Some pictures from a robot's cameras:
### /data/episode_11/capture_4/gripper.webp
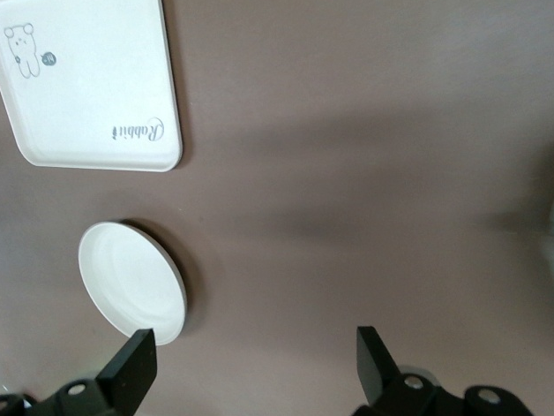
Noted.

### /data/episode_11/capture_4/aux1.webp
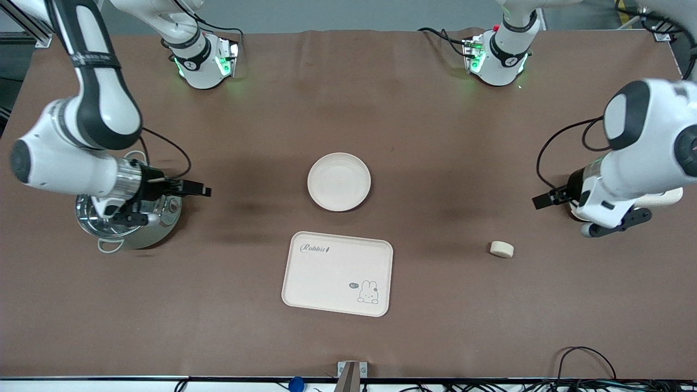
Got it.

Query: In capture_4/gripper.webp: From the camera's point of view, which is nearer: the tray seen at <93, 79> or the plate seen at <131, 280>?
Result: the tray
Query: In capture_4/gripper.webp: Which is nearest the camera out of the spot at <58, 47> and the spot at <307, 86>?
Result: the spot at <307, 86>
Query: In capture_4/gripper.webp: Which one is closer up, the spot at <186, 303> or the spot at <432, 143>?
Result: the spot at <432, 143>
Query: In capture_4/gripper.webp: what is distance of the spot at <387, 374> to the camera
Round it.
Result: about 11 cm
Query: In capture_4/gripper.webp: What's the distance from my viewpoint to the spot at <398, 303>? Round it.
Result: about 35 cm
